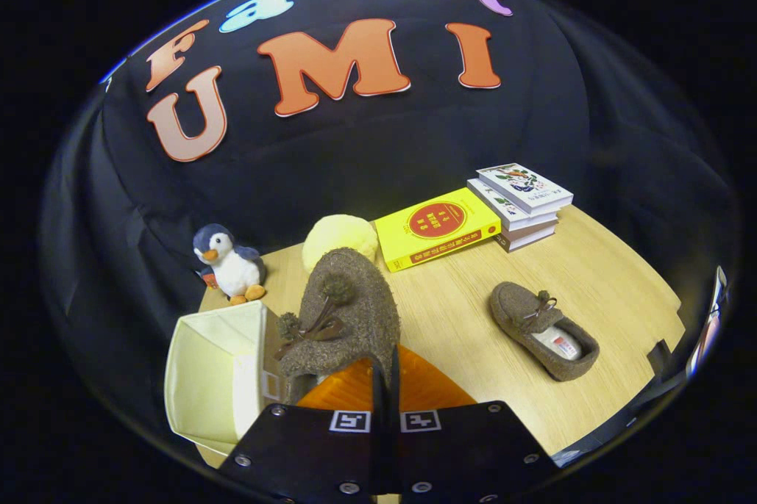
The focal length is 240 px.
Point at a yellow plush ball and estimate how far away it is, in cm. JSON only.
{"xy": [340, 239], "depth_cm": 45.9}
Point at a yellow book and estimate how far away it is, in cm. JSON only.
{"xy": [435, 228], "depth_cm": 51.5}
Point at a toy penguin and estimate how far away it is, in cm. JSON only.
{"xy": [229, 263], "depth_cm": 47.3}
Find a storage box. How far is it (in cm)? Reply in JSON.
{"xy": [215, 372], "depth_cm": 29.2}
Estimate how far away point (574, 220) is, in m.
0.514
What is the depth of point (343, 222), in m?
0.494
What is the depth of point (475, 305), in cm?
40.1
